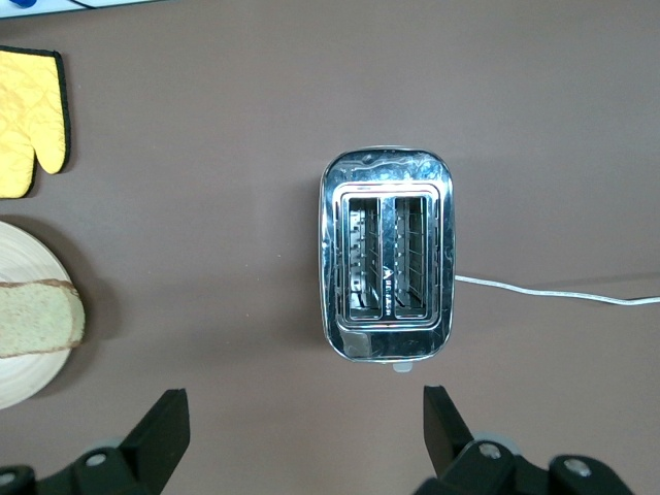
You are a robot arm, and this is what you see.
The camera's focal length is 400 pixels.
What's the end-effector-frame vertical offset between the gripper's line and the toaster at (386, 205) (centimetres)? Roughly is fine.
up: 7

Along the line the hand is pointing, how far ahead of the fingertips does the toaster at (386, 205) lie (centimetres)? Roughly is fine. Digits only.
29

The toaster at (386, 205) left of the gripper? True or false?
False.

